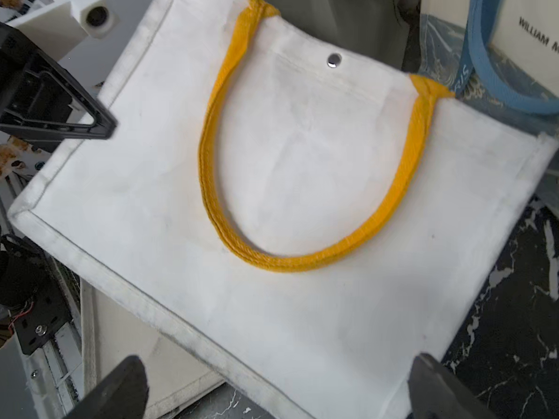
Operator: To get the yellow handle at pixel [431, 90] to the bag at pixel [315, 338], which way does it have to go in the frame: down or up?
Robot: Down
Operator: The bag at pixel [315, 338] narrower than 23 inches?
Robot: Yes
Operator: With the bag at pixel [315, 338] as the goal, is the required motion of the yellow handle at pixel [431, 90] to the left or to the right in the image?
Robot: Left
